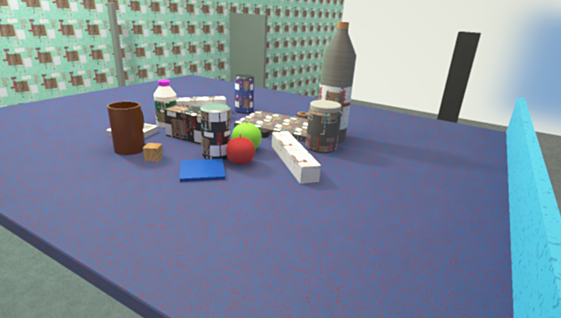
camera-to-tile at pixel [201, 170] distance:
741 mm
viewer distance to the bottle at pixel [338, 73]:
883 mm
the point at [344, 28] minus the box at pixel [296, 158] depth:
119 mm
